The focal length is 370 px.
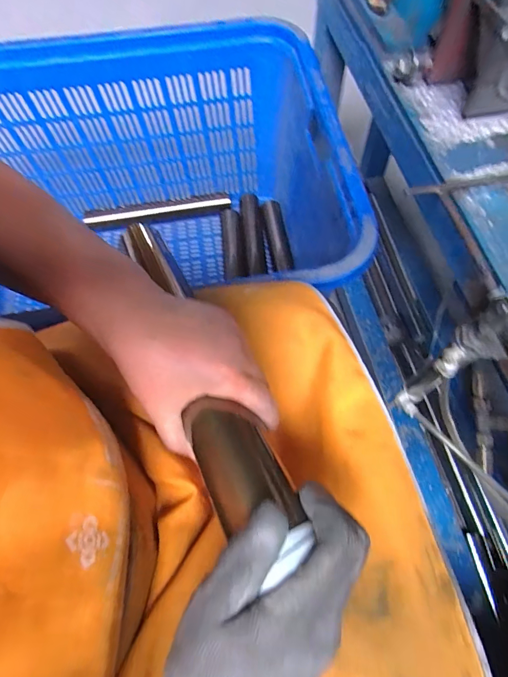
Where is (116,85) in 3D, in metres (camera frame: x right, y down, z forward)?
(-0.266, -0.498, 0.762)

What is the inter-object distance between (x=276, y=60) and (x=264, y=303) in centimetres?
59.9

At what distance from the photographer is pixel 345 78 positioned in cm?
58.0

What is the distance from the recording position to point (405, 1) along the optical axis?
44.9 centimetres

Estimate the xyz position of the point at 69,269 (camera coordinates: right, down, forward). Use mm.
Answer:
(-127, -48, 273)

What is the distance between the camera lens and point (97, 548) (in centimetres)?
21.7

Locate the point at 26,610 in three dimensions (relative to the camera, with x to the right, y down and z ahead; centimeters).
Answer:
(-10.1, 12.2, 17.6)

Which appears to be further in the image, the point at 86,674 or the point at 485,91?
the point at 485,91

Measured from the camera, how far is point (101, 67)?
73.3 centimetres

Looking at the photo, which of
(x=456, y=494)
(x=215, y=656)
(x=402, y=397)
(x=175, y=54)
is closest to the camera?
(x=215, y=656)

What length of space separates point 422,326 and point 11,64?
930 millimetres

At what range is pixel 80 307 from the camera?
264 mm

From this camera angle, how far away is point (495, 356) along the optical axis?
1.087 feet

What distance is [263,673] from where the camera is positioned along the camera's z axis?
0.170m

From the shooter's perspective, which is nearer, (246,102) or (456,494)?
(456,494)

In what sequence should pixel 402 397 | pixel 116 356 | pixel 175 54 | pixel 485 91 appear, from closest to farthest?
pixel 116 356 < pixel 485 91 < pixel 402 397 < pixel 175 54

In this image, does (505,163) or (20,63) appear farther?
(20,63)

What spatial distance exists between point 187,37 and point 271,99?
0.641 feet

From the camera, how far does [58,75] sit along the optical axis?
28.99 inches

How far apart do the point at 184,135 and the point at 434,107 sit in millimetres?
597

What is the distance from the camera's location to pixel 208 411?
0.268 m

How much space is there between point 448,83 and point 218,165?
610 millimetres

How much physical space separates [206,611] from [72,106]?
35.76 inches
